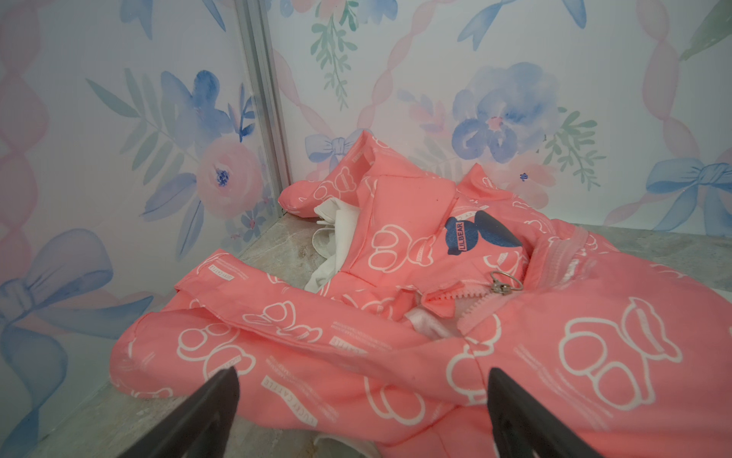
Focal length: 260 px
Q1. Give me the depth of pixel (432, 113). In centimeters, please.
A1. Depth: 42.7 centimeters.

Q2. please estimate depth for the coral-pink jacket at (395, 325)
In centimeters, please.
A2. 15.3 centimeters.

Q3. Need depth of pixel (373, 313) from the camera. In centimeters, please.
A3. Estimated at 18.1 centimeters.

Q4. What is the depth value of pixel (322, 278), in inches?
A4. Maybe 11.8 inches.

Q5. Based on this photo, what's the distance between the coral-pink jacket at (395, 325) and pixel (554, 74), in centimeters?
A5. approx 42.4 centimeters

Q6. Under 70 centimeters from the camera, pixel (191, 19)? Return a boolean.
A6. True

